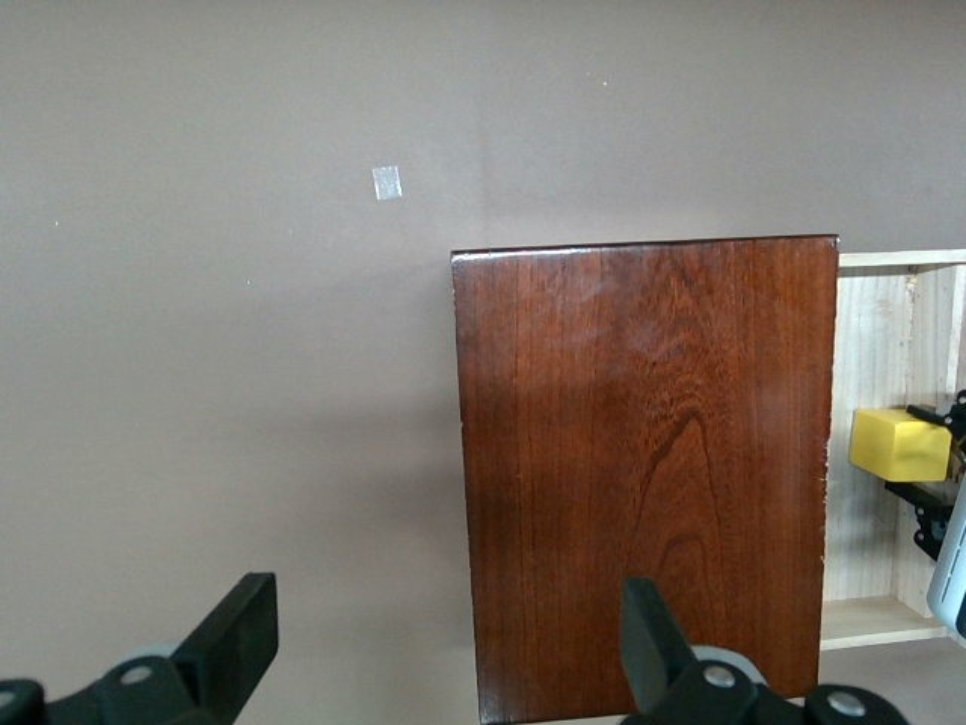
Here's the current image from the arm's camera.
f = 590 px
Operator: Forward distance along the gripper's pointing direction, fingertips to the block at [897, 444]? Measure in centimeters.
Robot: 29.3
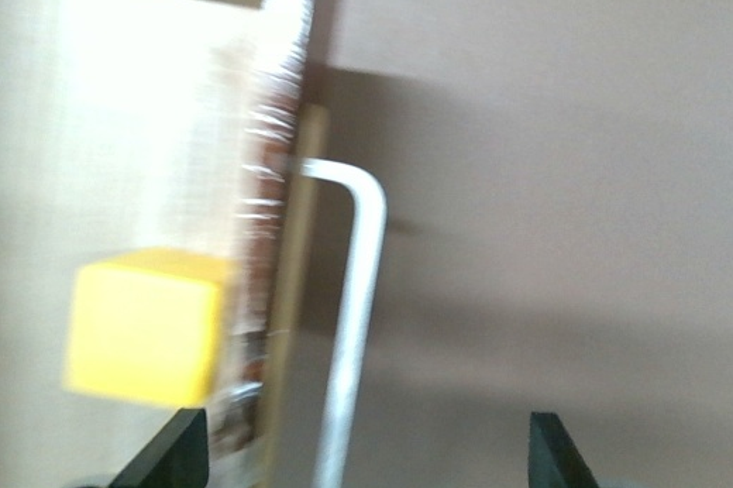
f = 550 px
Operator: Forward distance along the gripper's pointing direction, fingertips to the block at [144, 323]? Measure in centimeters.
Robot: 4.2
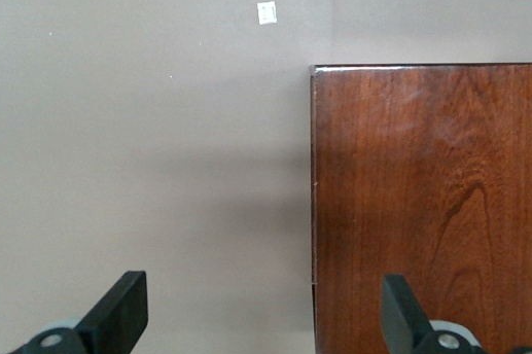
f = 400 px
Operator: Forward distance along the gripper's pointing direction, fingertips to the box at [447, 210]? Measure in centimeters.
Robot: 22.2
